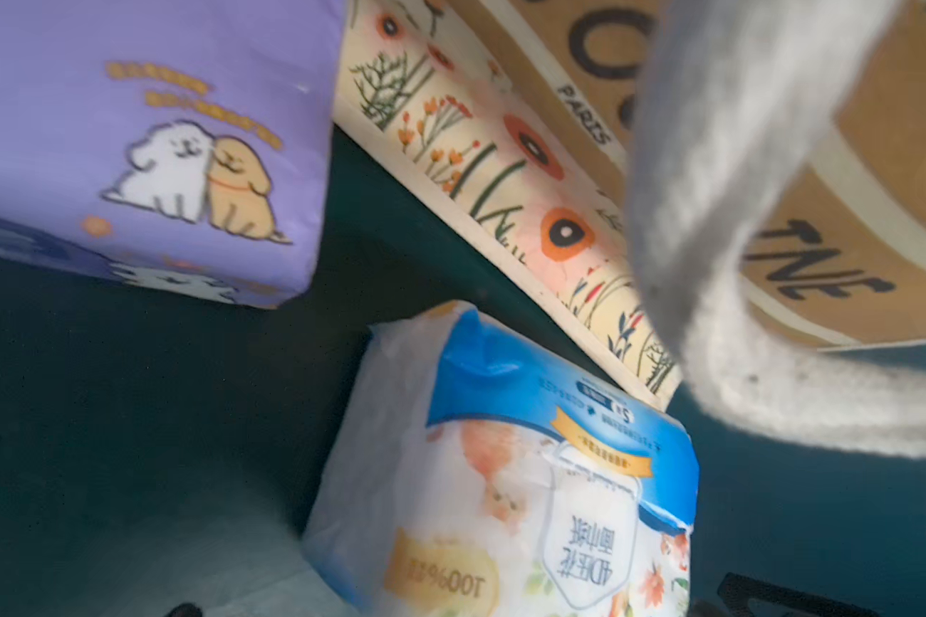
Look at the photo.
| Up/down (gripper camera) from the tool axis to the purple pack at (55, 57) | Up. |
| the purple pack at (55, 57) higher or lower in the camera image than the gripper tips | Higher. |
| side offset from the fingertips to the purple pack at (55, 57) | Left: 0.079 metres. |
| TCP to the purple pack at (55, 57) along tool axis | 0.046 metres. |
